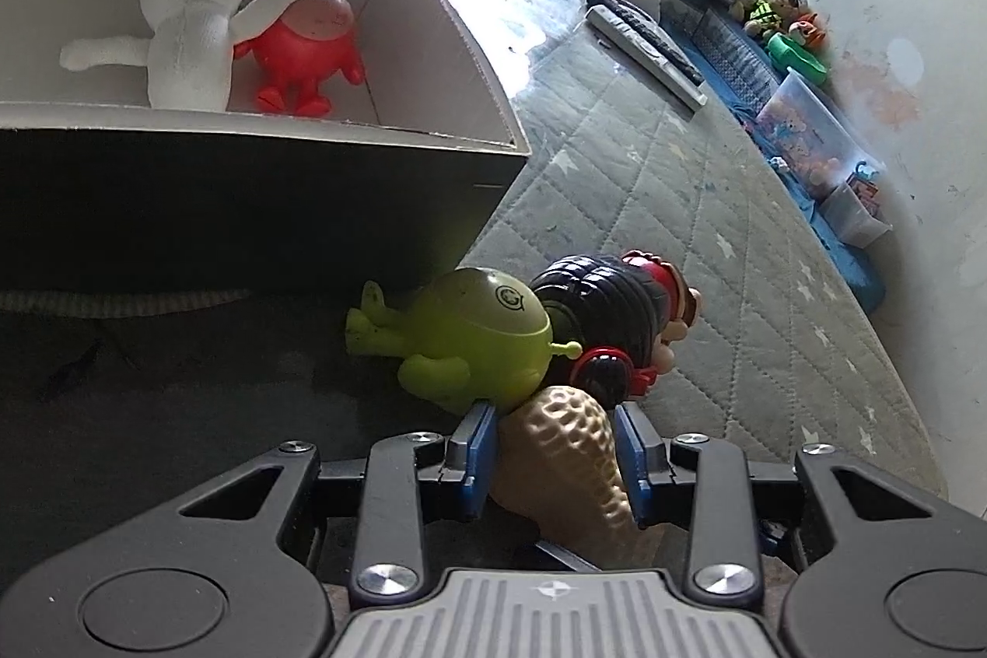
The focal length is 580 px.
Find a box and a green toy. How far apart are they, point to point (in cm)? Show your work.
Box: at (429, 0), depth ≈ 23.9 cm
Green toy: at (476, 342), depth ≈ 16.4 cm
Difference across the image ≈ 14.9 cm
Depth difference = 23.9 − 16.4 = 7.5 cm
Total distance = √(difference across the image² + depth difference²) = √(14.9² + 7.5²) = 16.7 cm
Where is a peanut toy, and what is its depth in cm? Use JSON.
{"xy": [569, 467], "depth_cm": 15.2}
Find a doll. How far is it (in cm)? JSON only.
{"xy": [616, 319], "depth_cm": 20.5}
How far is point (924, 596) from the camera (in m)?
0.050
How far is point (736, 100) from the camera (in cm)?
193.7
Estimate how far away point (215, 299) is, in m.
0.166
